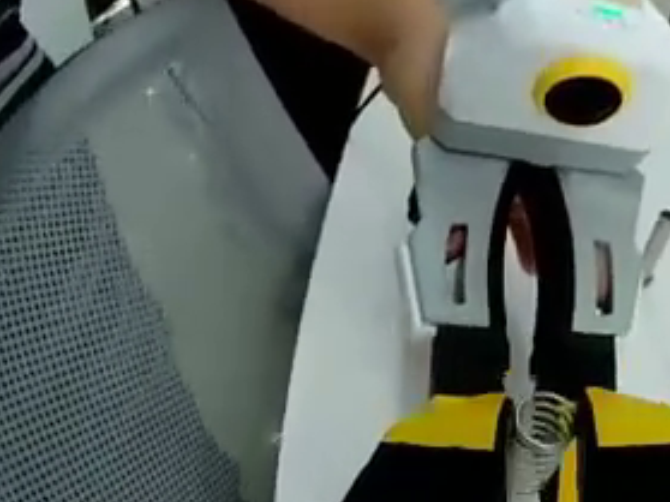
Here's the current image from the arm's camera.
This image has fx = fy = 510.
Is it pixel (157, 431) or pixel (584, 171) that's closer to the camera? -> pixel (584, 171)
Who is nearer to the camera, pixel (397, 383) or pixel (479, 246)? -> pixel (479, 246)
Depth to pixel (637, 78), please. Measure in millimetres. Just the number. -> 110
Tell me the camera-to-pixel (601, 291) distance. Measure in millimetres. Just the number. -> 151
